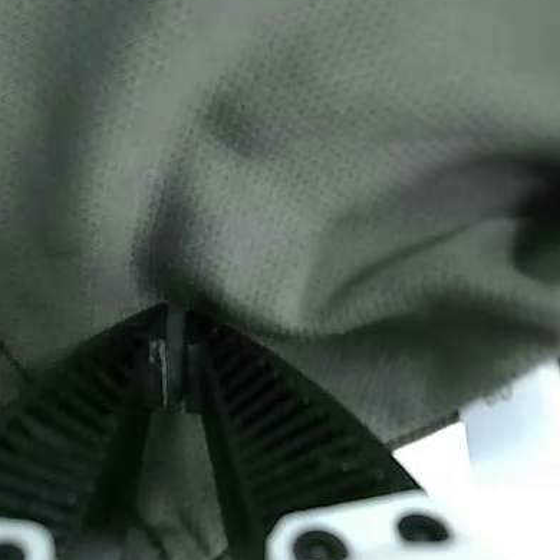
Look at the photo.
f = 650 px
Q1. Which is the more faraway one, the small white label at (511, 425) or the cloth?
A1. The small white label

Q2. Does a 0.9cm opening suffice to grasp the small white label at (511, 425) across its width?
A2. No

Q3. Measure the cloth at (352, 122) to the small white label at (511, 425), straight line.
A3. About 7.2cm

